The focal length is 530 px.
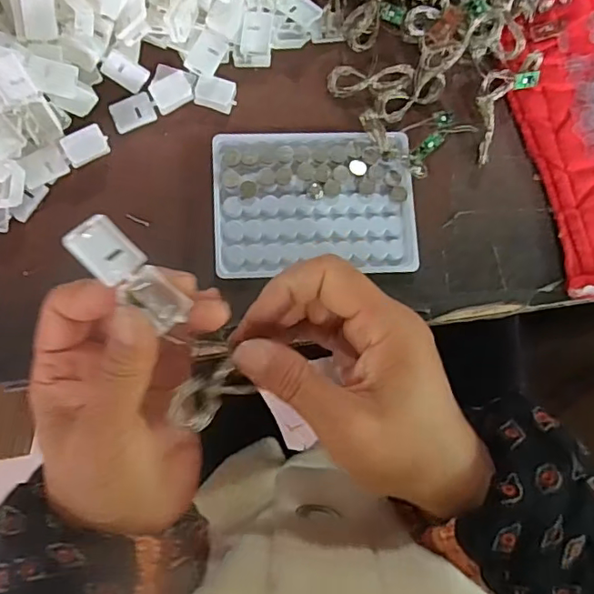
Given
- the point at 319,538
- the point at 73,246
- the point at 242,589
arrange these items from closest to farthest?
the point at 73,246 → the point at 242,589 → the point at 319,538

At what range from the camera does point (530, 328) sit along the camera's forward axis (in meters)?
0.909

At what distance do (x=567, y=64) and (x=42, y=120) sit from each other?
0.355 metres

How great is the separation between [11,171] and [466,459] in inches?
11.13

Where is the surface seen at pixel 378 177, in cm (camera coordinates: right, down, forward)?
(5.4, -7.9, 35.1)

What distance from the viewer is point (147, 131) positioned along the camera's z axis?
0.344 metres

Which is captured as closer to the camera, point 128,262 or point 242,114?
point 128,262

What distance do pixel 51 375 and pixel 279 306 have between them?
0.350ft

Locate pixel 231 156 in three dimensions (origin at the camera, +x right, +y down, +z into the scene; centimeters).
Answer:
(-4.3, -9.2, 34.3)

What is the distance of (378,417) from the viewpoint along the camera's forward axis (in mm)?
224

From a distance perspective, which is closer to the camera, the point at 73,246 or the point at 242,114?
the point at 73,246

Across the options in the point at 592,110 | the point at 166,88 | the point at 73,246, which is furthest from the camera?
the point at 592,110

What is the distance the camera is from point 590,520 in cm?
23.8

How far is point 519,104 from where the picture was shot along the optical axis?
1.208 ft

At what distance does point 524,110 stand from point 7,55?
327 millimetres

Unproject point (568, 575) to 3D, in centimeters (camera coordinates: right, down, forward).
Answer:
(11.2, 11.4, 23.2)

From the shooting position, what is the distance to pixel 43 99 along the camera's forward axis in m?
0.302

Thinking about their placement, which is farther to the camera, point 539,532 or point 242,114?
point 242,114

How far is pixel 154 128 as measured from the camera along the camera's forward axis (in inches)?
13.54

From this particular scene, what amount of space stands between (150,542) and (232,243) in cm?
17.5

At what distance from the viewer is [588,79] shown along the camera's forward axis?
1.228 feet

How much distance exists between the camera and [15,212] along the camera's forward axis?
321 millimetres
